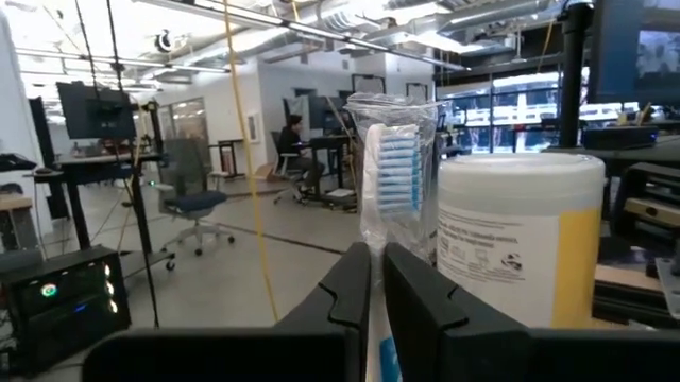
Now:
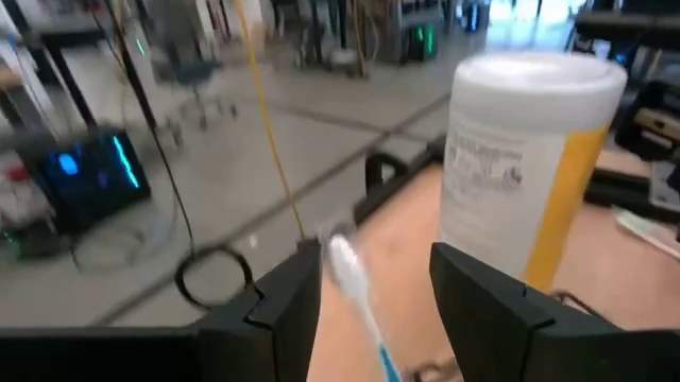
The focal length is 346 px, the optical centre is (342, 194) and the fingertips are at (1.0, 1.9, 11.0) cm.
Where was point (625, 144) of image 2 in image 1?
[623, 234]
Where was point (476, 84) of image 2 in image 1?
[460, 172]
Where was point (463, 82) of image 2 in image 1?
[447, 171]
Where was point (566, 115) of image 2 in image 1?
[554, 193]
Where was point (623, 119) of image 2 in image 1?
[613, 212]
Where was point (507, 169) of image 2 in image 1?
[504, 255]
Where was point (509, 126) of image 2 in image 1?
[499, 209]
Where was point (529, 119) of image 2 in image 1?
[518, 200]
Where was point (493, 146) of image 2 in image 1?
[486, 233]
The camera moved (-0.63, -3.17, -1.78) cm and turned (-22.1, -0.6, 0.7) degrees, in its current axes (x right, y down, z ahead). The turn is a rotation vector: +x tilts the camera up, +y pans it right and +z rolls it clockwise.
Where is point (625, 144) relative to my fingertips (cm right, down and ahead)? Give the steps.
In image 1: (623, 234)
Lens distortion: small
Without the rotation = (623, 234) rotated by (22.1, 0.6, -0.7) degrees = (638, 94)
Parallax in y = 94 - 144 = -50 px
Pixels from centre = 94 - 194 = -100 px
Depth = (focal length · move down - pixels from centre · move ahead) / parallax = (346 · (-3.17) - (-100) · (-1.78)) / (-50) = (-1096.82 - 178) / (-50) = -1274.82 / (-50) = 25.5 cm
Right of the camera ≈ 21.1 cm
Down from the camera ≈ -3.7 cm
Offset = (right, down, depth) - fingertips = (21.1, -3.7, 25.5) - (1.0, 1.9, 11.0) = (20.1, -5.6, 14.5) cm
If I closed now, would that point be between the fingertips? no
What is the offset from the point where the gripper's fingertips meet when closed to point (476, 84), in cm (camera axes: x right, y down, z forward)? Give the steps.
In image 1: (460, 172)
Lens distortion: small
Without the rotation = (460, 172) rotated by (22.1, 0.6, -0.7) degrees = (476, 25)
Parallax in y = 25 - 84 = -59 px
Pixels from centre = 25 - 194 = -169 px
Depth = (focal length · move down - pixels from centre · move ahead) / parallax = (346 · (-3.17) - (-169) · (-1.78)) / (-59) = (-1096.82 - 300.82) / (-59) = -1397.64 / (-59) = 23.7 cm
Right of the camera = (x - centre x) · depth / focal length = (476 - 342) · 23.7 / 346 = 9.2 cm
Down from the camera = (y - centre y) · depth / focal length = (84 - 194) · 23.7 / 346 = -7.5 cm
Offset = (right, down, depth) - fingertips = (9.2, -7.5, 23.7) - (1.0, 1.9, 11.0) = (8.2, -9.4, 12.7) cm
If I closed now, would that point be between the fingertips? no
